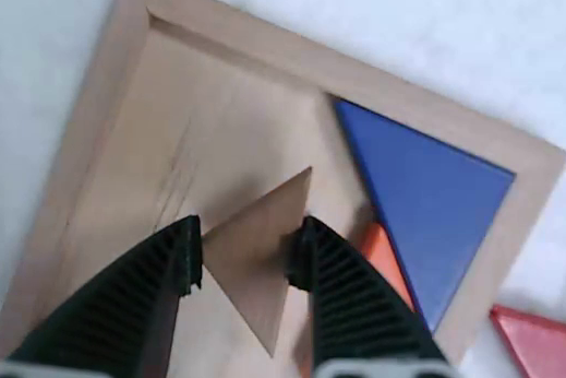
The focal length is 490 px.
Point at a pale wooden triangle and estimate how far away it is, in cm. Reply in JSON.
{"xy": [264, 303], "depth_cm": 11.8}
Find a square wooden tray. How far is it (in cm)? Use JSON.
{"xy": [88, 127], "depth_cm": 13.9}
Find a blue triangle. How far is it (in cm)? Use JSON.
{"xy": [421, 204], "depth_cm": 12.9}
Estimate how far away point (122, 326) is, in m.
0.09
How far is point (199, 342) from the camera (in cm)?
14.7
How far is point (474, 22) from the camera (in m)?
0.13
